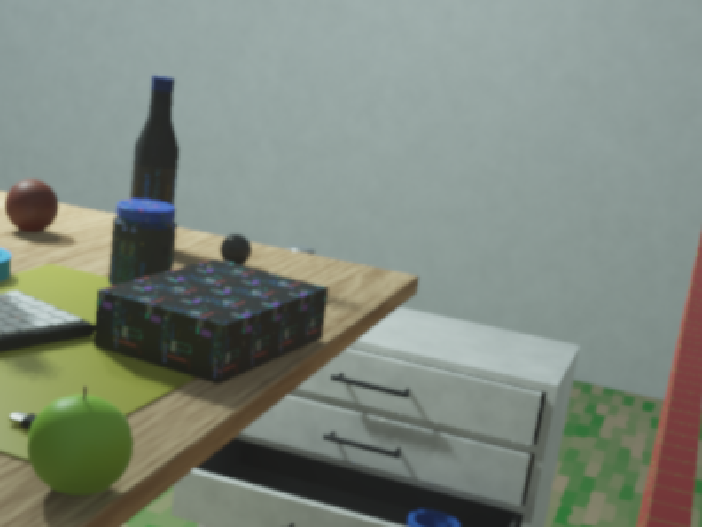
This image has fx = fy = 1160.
Query: How far back from the lens is the spot at (98, 277)? [feet]
Result: 5 ft.
Query: How far back from the lens is the jar at pixel (142, 240)? [feet]
Result: 4 ft.
Query: How far back from the lens is the spot at (0, 306)? [feet]
Result: 4 ft.
Query: How far back from the lens is the spot at (144, 190)? [feet]
Result: 5 ft.
Query: How far back from the lens is the ball at pixel (31, 206)? [feet]
Result: 5 ft.
